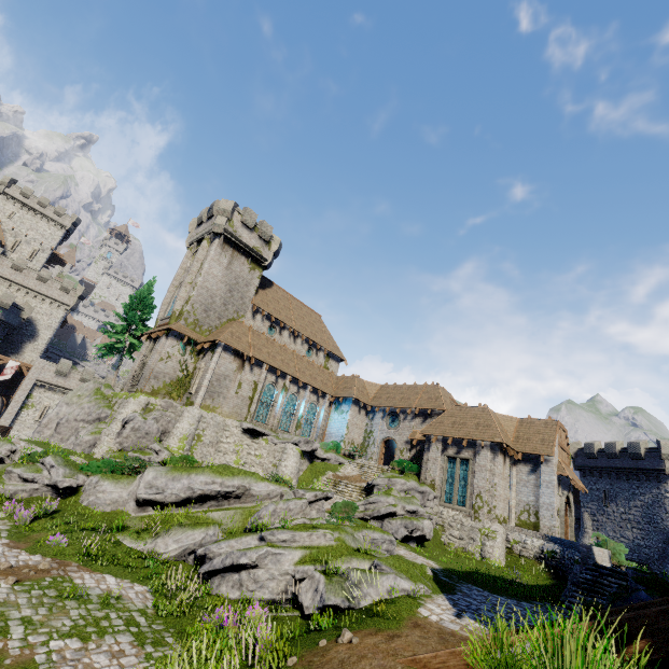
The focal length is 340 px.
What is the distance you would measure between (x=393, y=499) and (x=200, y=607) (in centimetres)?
1392

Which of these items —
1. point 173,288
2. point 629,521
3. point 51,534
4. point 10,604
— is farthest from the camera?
point 629,521

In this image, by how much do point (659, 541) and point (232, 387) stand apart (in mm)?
44322

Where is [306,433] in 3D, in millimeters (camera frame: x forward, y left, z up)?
(35883, 2944, -10309)

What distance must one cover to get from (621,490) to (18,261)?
272 ft

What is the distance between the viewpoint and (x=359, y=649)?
7643 mm

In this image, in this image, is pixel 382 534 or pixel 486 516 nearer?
pixel 382 534

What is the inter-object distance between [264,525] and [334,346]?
31600 millimetres

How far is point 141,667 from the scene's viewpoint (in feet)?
24.4

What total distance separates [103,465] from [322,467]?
1665 centimetres

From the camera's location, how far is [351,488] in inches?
1057

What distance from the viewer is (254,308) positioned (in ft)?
116

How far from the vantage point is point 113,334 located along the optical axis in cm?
3594

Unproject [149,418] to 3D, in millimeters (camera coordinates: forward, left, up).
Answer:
(25856, 13916, -6309)

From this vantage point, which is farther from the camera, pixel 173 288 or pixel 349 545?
pixel 173 288

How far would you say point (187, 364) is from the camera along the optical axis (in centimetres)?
3039

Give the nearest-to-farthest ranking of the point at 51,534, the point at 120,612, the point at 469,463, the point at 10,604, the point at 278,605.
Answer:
the point at 10,604, the point at 120,612, the point at 278,605, the point at 51,534, the point at 469,463

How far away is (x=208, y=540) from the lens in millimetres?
14771

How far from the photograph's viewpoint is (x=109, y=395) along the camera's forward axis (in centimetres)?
3068

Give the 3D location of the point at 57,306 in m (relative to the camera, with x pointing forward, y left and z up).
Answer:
(52.49, 42.31, 4.26)

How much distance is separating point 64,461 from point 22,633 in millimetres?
11747

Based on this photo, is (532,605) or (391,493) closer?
(532,605)

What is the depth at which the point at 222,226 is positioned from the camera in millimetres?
33520
